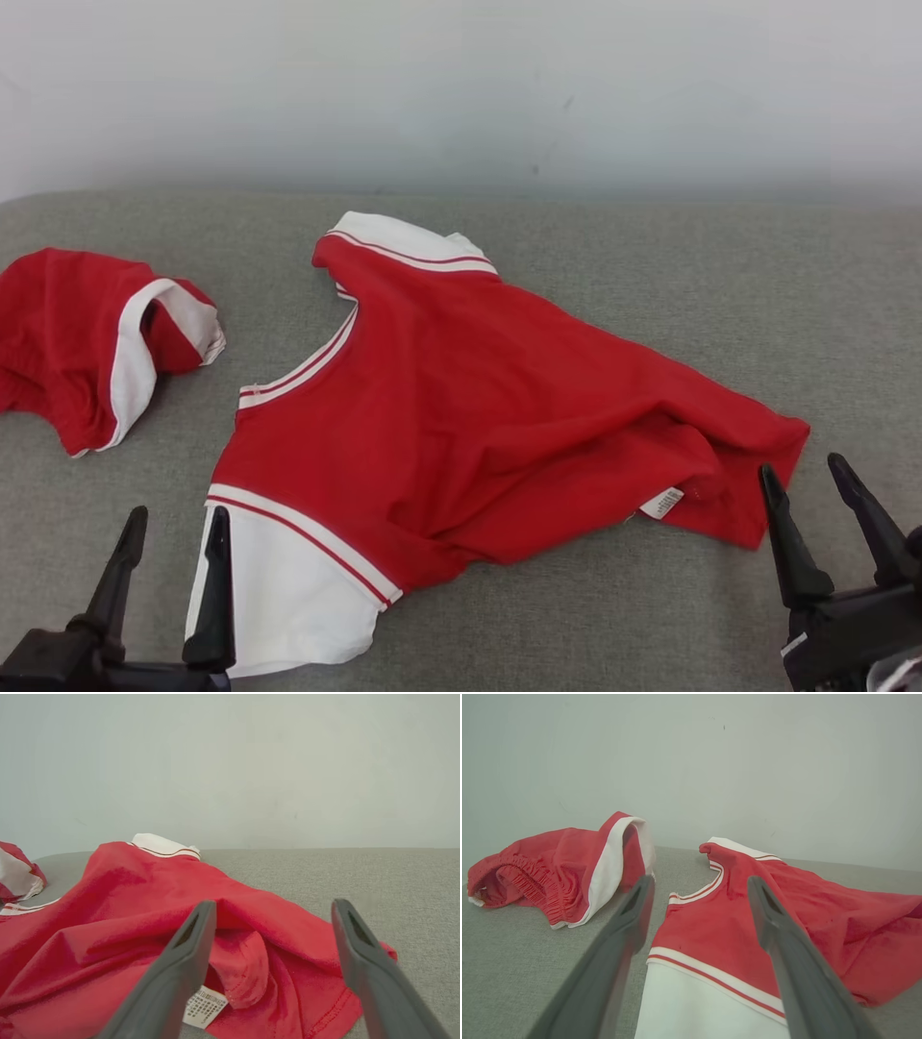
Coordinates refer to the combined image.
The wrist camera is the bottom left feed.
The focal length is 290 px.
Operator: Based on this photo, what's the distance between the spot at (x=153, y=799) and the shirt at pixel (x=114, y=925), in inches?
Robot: Approximately 19.8 in.
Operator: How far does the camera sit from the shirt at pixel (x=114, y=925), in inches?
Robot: Approximately 8.9 in.
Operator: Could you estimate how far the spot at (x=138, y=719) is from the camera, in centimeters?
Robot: Approximately 61.1 cm.
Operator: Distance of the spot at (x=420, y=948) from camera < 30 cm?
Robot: Yes.
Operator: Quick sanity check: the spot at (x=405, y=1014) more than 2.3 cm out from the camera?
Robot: Yes.
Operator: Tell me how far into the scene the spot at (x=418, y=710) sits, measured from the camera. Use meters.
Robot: Approximately 0.408 m.
